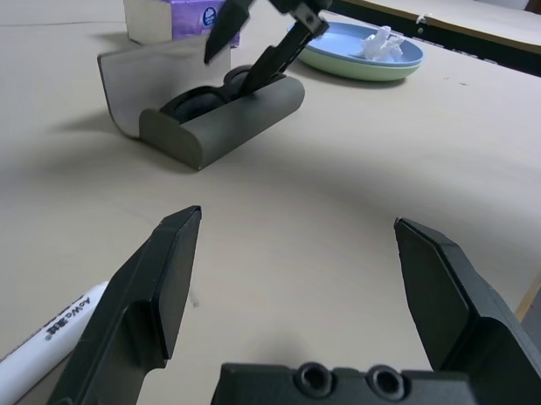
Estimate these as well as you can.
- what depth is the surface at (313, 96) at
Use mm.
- About 383 mm from the camera.
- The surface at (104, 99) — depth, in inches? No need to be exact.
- It's roughly 12 in from the lens.
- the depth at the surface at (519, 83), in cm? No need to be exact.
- I'd say 54 cm.
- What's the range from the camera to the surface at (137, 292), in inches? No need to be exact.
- I'd estimate 3 in.
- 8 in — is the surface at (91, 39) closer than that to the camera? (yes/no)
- No.
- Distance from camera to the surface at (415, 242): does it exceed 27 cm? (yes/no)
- No.
